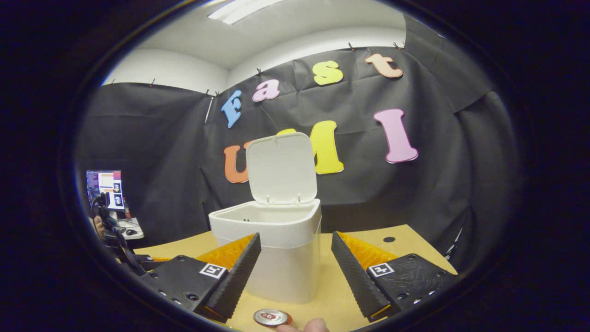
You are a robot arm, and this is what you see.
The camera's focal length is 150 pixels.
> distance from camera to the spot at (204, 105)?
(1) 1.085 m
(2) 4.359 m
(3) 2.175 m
1
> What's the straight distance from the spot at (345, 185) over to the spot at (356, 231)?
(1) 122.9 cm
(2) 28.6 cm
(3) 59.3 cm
2
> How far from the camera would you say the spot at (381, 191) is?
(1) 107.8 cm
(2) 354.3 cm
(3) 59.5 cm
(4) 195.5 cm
3
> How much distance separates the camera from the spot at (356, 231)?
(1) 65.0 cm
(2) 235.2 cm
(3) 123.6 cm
1
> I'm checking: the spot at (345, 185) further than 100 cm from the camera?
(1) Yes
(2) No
2
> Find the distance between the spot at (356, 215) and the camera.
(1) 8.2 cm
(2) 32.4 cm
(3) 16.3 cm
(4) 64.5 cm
4
